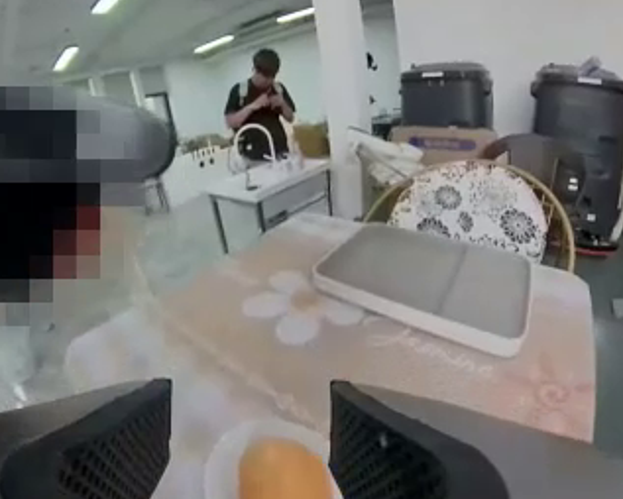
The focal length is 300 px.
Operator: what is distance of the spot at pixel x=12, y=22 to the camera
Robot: Roughly 1604 mm.
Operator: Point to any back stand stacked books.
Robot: Not in this picture.
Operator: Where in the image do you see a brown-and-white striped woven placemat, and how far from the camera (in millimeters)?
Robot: Not in the image.
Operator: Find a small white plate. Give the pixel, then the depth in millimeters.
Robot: x=228, y=498, 195 mm
